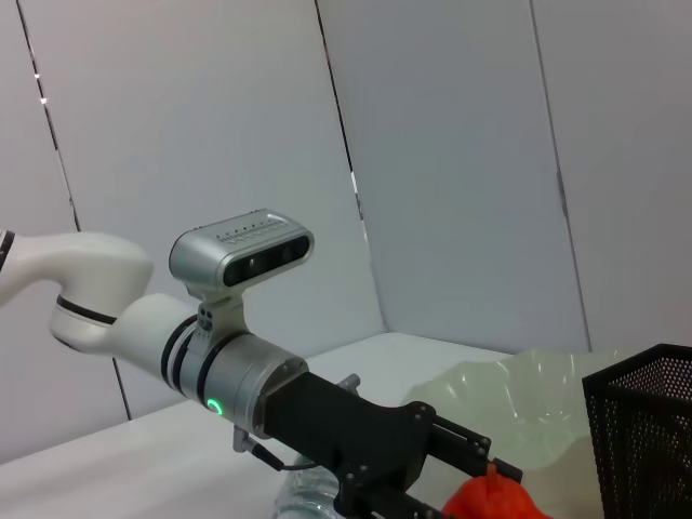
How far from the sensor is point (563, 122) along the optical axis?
0.65 m

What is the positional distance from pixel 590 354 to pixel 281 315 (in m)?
0.50

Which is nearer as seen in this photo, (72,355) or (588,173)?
(588,173)

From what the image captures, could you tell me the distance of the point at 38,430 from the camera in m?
0.82

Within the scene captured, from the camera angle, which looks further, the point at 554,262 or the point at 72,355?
the point at 72,355

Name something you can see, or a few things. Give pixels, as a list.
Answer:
- orange (492,501)

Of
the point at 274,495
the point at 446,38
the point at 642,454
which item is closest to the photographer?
the point at 642,454

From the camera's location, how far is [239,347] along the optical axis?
42.1cm

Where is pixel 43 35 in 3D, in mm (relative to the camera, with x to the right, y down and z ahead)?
(-384, -280, 820)

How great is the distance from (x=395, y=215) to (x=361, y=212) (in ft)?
0.29

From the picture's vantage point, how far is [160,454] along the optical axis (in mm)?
709

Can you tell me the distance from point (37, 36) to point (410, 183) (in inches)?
19.91

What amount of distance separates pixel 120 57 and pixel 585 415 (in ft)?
2.31

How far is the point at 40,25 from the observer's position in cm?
81.8

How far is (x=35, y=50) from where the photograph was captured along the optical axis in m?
0.82

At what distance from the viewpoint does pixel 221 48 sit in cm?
92.0

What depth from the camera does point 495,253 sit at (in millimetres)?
786

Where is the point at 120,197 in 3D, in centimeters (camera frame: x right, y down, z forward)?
(-30.5, -8.3, 86.3)
